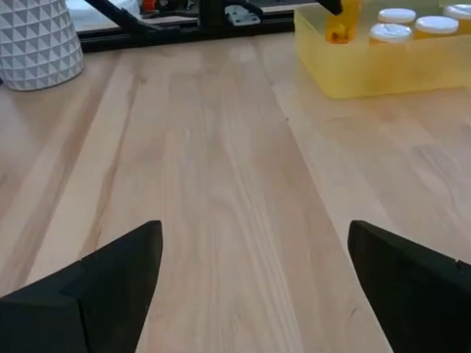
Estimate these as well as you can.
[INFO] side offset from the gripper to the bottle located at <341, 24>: 14.0 centimeters to the right
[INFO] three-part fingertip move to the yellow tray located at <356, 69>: 14.4 centimeters to the right, 4.5 centimeters up and 29.6 centimeters forward
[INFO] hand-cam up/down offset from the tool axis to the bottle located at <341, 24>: 9.9 centimeters up
